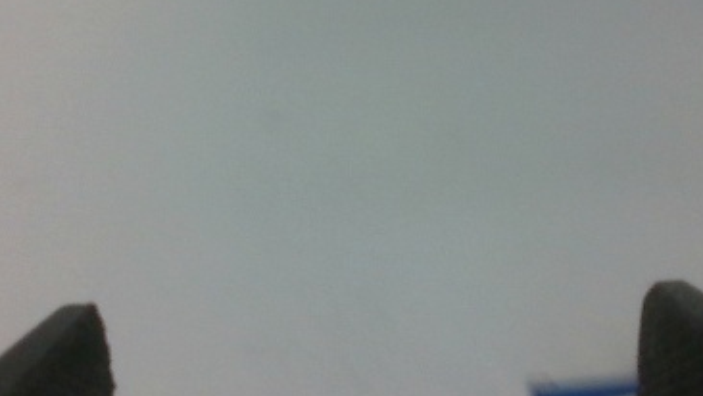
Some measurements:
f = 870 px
1. With pixel 686,335 as zero, what's the depth of pixel 475,0, in centimetres? Number only.
47.8
2. With pixel 373,366 as zero, what's the depth of pixel 81,116, in centimetres? Number only.
7.2
3. Depth estimate for pixel 279,248, please. In centimetres, please. Number only.
48.9
4. Distance of pixel 279,248 relative to pixel 454,106, in centimetres? Number only.
14.5
5. If I'm looking through this camera, how far away is pixel 454,321, in centimetres? Number only.
47.0
